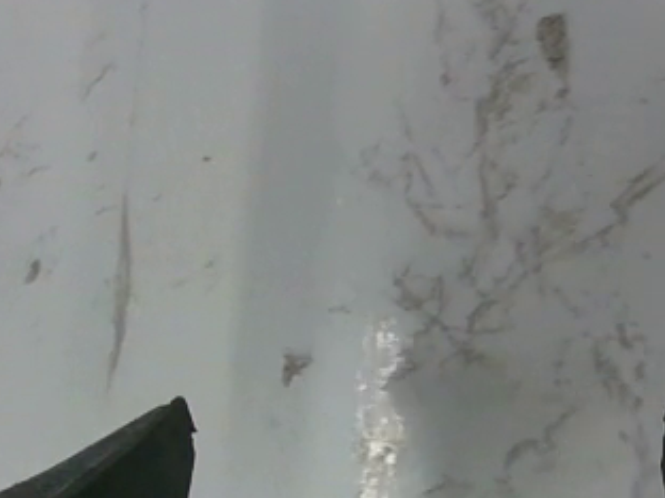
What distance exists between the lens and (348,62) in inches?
8.33

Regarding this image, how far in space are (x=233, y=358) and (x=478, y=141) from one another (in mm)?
84

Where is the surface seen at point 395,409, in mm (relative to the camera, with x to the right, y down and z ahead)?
(15, 39, 200)

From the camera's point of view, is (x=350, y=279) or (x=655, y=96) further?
(x=350, y=279)

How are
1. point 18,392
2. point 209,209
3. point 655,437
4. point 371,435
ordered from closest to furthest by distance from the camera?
point 655,437 → point 371,435 → point 209,209 → point 18,392

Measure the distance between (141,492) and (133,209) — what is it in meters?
0.12

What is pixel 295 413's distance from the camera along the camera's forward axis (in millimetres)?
211

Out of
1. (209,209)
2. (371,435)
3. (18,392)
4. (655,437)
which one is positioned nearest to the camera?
(655,437)

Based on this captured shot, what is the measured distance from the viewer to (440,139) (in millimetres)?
201

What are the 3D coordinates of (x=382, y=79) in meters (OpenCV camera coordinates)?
(0.013, -0.041, 0.208)

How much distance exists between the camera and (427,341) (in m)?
0.20

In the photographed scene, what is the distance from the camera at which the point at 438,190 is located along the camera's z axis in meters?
0.20

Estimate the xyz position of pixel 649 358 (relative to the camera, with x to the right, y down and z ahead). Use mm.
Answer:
(70, 24, 178)

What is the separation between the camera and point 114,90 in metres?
0.24

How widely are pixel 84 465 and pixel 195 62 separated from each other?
137mm

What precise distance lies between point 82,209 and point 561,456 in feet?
0.48

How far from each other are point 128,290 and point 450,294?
0.295 ft

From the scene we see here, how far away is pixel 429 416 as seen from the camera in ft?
0.65

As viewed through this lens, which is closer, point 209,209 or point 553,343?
point 553,343

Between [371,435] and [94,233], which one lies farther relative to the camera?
[94,233]

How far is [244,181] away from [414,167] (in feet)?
0.15

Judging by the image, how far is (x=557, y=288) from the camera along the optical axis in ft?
0.61

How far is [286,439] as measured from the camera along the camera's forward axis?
0.21 metres
